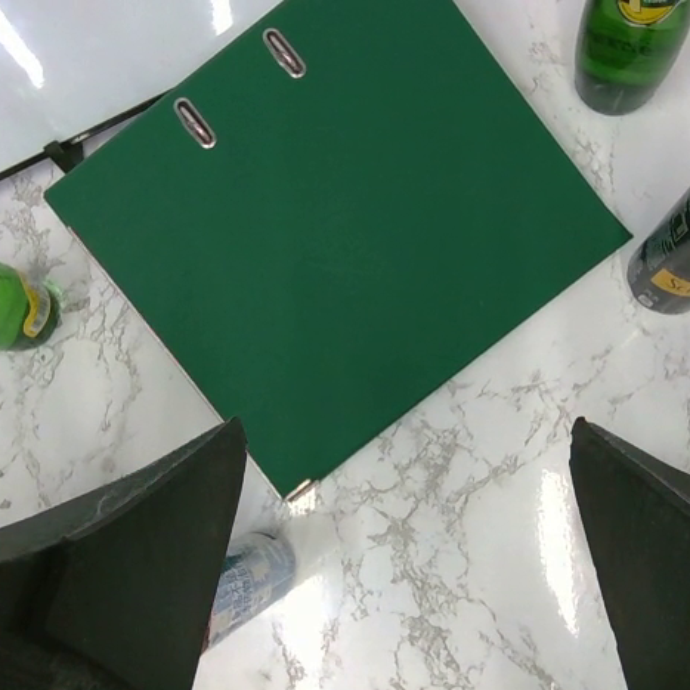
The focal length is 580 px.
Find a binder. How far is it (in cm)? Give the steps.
Position in the image: (345, 207)
Edges: (167, 346), (509, 78)
Size in pixels = sqrt((509 - 167)^2 + (346 - 78)^2) = 434 px
True size ≈ 31.1 cm
Depth = focal length * true size / size in pixels = 580 * 31.1 / 434 = 41.6 cm
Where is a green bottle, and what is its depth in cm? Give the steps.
Position in the image: (630, 37)
Edges: (576, 57), (675, 57)
Size in pixels = 675 - 576 = 99 px
True size ≈ 6.4 cm
Depth = focal length * true size / size in pixels = 580 * 6.4 / 99 = 37.5 cm
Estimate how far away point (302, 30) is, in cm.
40.2
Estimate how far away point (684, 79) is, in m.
0.428
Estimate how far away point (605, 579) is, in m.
0.124
